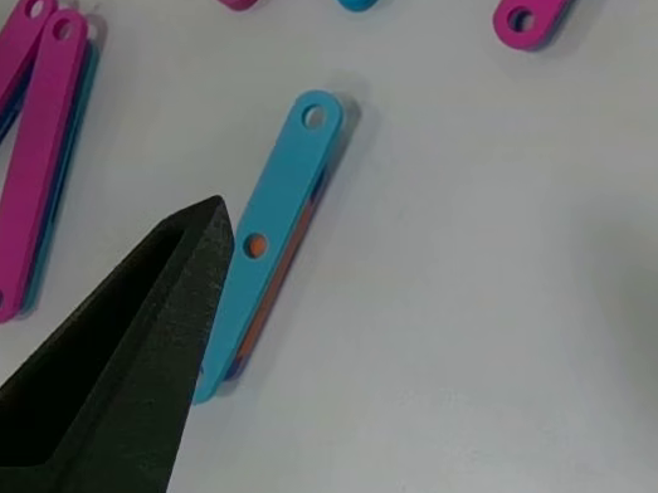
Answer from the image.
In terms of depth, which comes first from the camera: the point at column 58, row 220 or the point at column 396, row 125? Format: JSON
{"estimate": "point at column 396, row 125"}
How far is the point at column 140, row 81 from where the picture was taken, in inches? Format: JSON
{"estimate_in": 13.8}
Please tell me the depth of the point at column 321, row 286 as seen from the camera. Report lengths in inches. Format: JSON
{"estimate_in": 11.7}
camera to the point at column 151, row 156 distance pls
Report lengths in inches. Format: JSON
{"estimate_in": 13.4}
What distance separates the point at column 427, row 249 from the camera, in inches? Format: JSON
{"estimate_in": 11.1}
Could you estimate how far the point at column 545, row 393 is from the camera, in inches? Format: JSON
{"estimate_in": 10.0}
